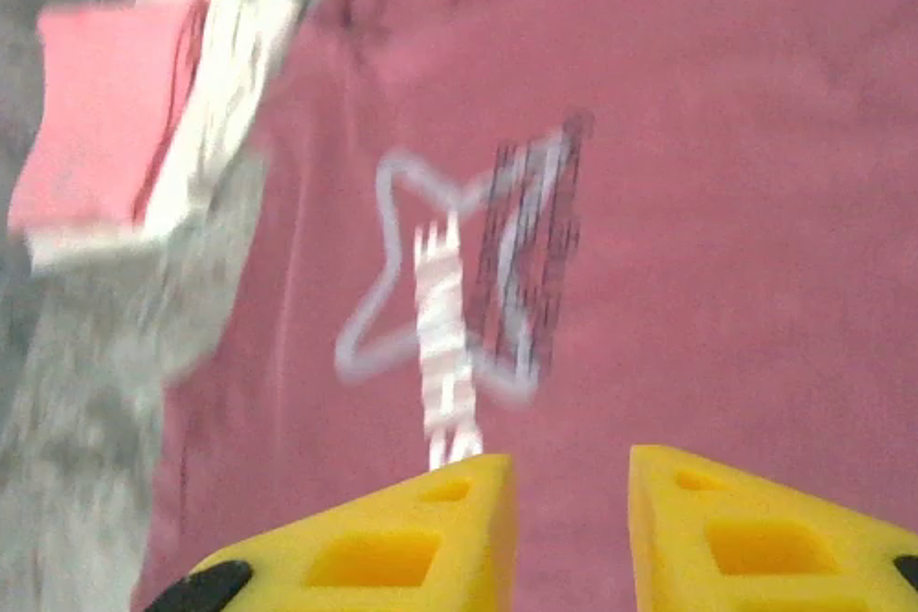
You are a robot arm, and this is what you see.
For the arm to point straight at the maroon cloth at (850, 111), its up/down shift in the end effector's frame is 0.02 meters down.
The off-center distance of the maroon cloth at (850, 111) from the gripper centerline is 0.12 meters right.
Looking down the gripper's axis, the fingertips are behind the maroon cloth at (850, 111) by 0.23 meters.
